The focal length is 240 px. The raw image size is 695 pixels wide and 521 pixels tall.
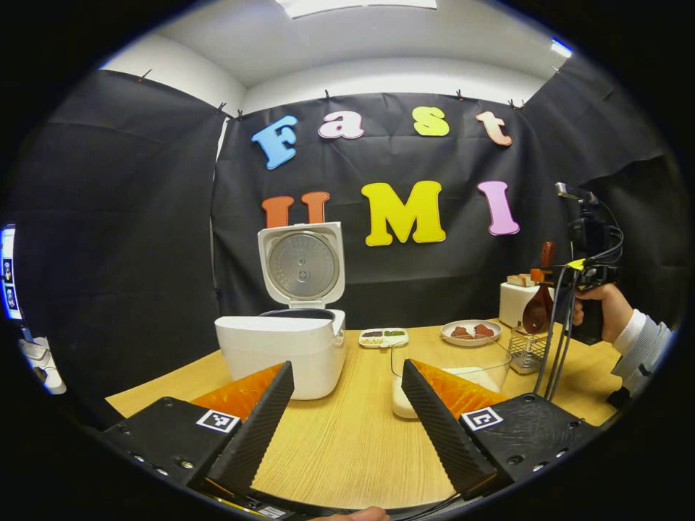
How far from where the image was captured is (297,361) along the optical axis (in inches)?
12.91

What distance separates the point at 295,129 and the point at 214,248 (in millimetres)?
771

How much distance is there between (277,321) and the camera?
1.199 ft

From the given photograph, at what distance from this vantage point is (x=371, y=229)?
3.075ft

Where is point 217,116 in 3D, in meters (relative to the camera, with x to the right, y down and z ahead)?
(-0.730, -0.909, 0.886)

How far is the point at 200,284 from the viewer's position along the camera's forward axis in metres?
0.88

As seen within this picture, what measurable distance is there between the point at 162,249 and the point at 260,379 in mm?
910

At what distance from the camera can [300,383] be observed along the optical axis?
0.34 metres

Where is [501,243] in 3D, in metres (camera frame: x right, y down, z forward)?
(0.666, -0.086, 0.844)

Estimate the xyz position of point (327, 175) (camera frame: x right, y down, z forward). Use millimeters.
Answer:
(-90, -426, 956)

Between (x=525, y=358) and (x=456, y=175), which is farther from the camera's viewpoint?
(x=456, y=175)

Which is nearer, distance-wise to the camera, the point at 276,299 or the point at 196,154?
the point at 276,299

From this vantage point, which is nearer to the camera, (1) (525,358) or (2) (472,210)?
(1) (525,358)

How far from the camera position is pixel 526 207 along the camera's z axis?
0.80 m

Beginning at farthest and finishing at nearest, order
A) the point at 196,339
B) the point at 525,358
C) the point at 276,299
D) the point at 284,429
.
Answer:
the point at 196,339 → the point at 276,299 → the point at 525,358 → the point at 284,429

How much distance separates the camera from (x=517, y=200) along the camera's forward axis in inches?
31.78

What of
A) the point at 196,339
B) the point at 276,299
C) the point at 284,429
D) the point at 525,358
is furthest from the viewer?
the point at 196,339

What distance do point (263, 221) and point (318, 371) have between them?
32.98 inches

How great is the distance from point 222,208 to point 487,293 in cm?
129.3

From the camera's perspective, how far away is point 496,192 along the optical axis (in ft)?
2.74

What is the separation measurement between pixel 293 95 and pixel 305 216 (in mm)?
896

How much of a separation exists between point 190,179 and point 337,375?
1057 mm

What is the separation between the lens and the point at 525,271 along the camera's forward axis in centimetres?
81.3
